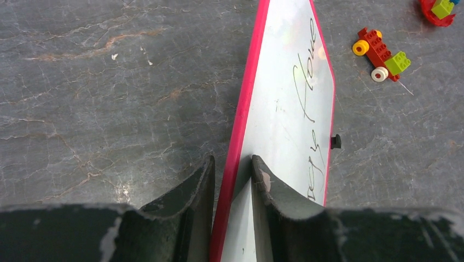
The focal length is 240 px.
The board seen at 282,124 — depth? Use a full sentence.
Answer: From the viewpoint of this photo, the board seen at 282,124 is 19.8 centimeters away.
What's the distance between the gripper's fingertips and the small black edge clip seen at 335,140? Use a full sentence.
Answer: Distance from the claw tips to the small black edge clip seen at 335,140 is estimated at 28.1 centimeters.
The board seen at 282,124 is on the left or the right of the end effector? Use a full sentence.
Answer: From the hand's current position, the board seen at 282,124 is to the right.
